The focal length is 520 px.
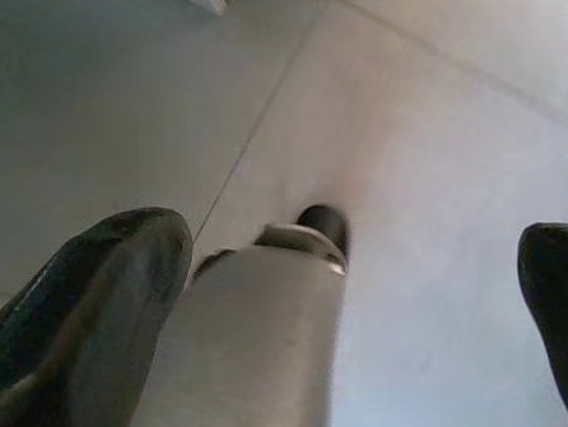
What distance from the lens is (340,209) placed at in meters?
0.62

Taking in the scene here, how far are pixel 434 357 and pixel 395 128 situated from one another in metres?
0.28

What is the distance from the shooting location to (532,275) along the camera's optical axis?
95mm

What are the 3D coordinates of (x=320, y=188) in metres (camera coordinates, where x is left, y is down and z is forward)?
(-0.044, -0.031, 0.621)

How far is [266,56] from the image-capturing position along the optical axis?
61.8 cm

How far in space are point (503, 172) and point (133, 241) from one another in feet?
1.94

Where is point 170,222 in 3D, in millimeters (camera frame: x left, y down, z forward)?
(21, 2, 99)

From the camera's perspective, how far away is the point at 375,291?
2.045ft

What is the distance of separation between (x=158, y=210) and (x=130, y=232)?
0.68 inches

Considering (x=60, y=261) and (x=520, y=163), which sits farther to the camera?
(x=520, y=163)

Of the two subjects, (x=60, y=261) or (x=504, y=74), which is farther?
(x=504, y=74)

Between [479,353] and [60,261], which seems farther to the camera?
[479,353]

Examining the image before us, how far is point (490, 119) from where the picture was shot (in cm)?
59.5

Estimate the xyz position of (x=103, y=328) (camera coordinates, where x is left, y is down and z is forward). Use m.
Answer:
(0.023, 0.015, 0.070)

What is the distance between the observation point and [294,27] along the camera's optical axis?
612mm

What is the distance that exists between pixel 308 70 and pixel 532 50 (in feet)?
0.87

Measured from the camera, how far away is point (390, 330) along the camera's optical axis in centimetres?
62.5

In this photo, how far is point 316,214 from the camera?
24.08 inches

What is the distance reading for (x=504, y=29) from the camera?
58.7cm

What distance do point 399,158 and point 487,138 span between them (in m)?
0.11

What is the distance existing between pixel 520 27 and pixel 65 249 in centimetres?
63.5
